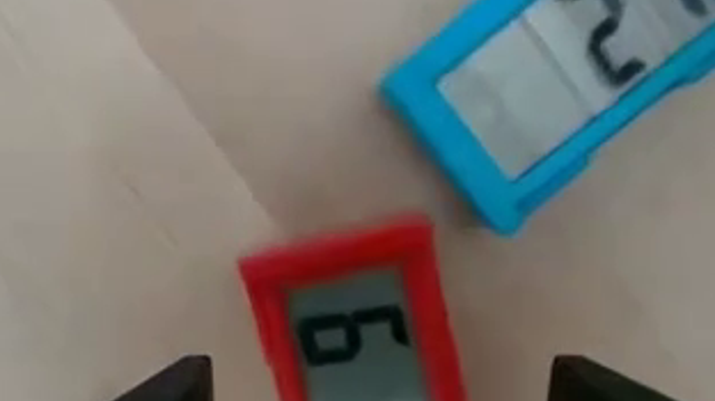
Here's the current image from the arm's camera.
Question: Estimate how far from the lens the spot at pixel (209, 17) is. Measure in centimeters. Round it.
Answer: That's 14 centimeters.

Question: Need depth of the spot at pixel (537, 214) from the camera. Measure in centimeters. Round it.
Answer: It's 14 centimeters away.

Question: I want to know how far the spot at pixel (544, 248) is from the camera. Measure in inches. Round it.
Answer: 6 inches, roughly.

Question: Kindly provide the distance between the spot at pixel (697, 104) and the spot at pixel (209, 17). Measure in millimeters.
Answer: Looks like 92 millimeters.

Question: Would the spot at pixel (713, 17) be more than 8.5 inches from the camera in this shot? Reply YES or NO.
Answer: NO.

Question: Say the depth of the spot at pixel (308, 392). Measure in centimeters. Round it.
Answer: 13 centimeters or so.

